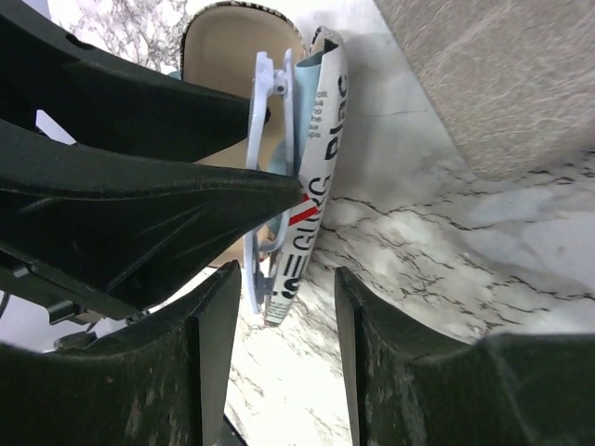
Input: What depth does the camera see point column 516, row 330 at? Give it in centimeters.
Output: 14.8cm
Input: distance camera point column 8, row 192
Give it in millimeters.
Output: 91mm
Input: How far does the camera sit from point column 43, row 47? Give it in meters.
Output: 0.119m
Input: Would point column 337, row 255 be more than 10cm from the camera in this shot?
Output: Yes
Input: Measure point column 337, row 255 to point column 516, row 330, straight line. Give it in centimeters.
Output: 9.8cm
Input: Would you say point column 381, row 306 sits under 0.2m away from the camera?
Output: Yes
